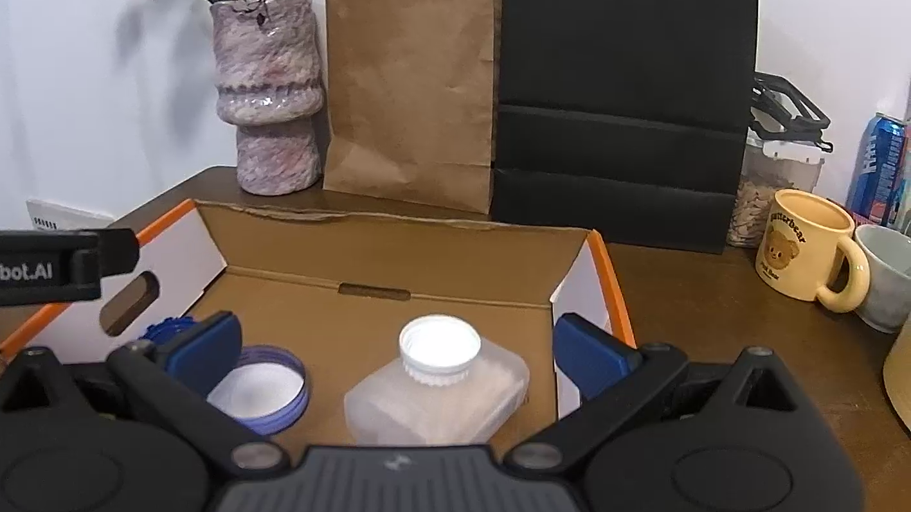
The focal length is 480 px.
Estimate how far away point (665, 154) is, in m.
0.413
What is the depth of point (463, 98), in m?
0.503
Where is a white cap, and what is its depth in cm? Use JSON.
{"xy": [438, 346], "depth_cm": 23.8}
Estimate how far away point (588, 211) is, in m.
0.458
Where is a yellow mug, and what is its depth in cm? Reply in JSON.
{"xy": [806, 242], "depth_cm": 31.5}
